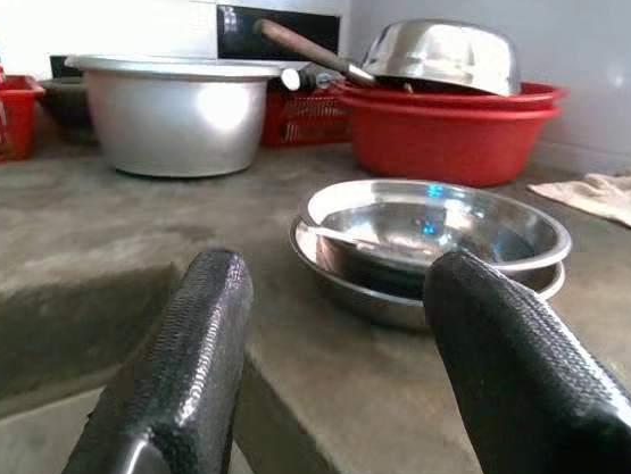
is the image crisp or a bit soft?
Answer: a bit soft and grainy
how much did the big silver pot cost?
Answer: can't tell from the photo
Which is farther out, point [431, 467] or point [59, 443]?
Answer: Point [59, 443]
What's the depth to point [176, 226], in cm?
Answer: 38.5 cm
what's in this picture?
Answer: Two black gripper fingers in front of a grey counter with shiny metal dishes, a large silver pot, red plastic basins and a cloth on it.
